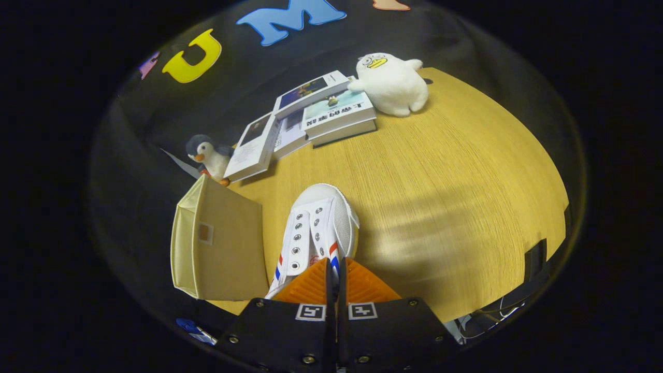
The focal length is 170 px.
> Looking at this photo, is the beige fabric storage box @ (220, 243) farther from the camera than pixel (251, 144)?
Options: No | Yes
No
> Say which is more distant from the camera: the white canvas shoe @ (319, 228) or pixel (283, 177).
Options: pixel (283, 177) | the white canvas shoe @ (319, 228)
pixel (283, 177)
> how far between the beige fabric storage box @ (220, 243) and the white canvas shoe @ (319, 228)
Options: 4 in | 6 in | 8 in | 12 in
8 in
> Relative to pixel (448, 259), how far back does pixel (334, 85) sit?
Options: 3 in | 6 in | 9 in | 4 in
6 in
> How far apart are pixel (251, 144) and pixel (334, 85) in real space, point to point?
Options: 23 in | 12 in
12 in
